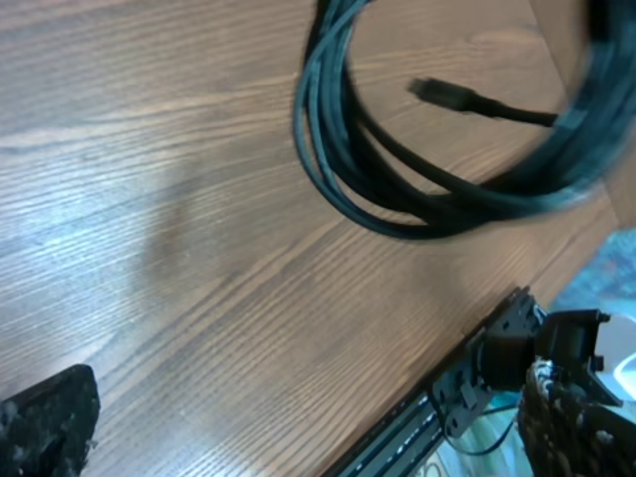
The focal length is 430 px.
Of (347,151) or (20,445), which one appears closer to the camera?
(20,445)

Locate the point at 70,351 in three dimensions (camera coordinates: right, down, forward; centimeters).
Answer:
(-17.9, 8.2, 30.7)

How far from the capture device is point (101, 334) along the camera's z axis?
320mm

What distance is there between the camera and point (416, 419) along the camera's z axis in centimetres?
44.8

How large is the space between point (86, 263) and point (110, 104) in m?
0.134

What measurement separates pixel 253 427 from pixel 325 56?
1.041 feet

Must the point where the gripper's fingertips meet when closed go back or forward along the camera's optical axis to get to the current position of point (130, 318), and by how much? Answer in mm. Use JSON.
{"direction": "forward", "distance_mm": 238}

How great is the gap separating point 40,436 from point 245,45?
17.13 inches

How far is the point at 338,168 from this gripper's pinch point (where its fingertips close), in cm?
9.4

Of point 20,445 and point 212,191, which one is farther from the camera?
point 212,191

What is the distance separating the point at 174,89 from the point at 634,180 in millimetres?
850

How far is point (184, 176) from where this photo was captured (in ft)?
1.244

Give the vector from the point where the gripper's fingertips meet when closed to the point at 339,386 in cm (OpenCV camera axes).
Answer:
(2.3, 11.3, 33.1)

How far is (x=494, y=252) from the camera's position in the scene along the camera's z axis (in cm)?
61.1

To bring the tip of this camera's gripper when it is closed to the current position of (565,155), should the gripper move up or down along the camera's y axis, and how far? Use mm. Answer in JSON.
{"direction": "up", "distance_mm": 59}

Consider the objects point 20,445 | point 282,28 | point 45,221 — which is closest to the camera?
point 20,445

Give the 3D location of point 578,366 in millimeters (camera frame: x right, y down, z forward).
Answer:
(225, 111, 371)

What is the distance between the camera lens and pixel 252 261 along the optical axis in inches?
15.78

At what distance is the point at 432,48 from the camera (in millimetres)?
620

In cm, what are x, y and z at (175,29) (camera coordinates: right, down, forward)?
(-13.4, -19.6, 40.1)

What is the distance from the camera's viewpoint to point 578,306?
3.307ft

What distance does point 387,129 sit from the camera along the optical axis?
53.5 cm

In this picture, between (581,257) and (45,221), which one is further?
(581,257)

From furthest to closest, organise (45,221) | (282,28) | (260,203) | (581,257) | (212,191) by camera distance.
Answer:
(581,257) > (282,28) > (260,203) > (212,191) > (45,221)

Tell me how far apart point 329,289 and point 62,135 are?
0.890ft

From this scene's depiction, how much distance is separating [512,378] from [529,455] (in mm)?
401

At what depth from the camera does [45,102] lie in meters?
0.329
